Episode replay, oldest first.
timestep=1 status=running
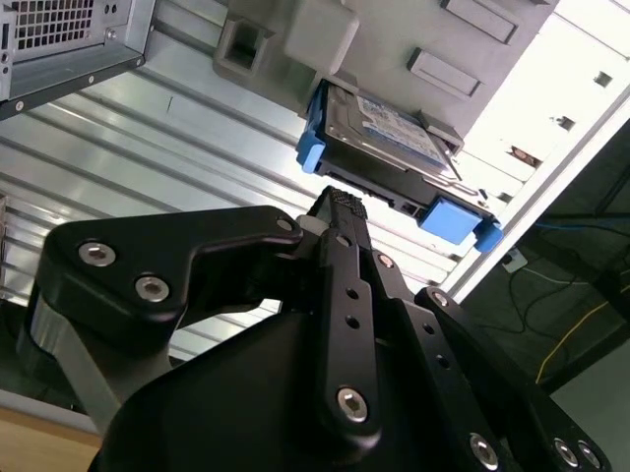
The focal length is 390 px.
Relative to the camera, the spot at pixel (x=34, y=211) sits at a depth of 404 mm.
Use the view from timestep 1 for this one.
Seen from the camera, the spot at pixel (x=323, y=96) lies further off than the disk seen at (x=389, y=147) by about 47 mm.
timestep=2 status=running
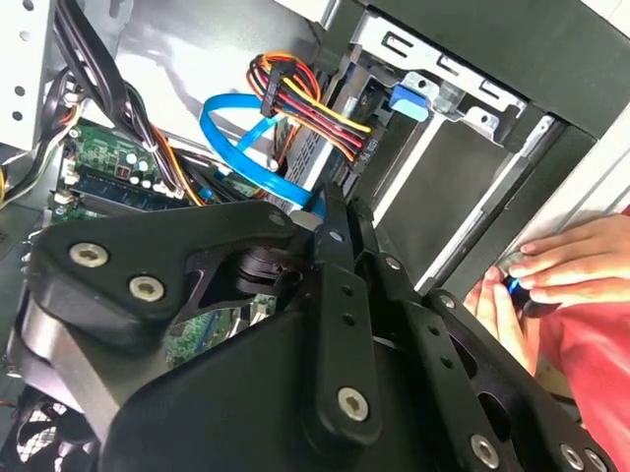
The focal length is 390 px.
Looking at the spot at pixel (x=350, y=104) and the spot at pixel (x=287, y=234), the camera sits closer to the spot at pixel (x=287, y=234).
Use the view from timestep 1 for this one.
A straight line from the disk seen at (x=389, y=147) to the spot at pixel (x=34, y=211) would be 385 mm long.
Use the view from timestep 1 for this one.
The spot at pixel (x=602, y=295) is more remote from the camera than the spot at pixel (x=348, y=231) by 1288 mm.
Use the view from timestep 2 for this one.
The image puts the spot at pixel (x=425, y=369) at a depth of 79 mm.
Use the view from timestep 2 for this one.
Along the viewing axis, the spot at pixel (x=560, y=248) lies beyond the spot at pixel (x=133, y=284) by 332 mm.
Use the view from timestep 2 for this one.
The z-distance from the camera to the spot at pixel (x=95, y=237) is 74 mm.
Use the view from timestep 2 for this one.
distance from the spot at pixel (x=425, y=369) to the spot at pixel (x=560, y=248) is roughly 397 mm
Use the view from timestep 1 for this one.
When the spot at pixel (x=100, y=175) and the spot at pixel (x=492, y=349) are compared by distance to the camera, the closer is the spot at pixel (x=492, y=349).
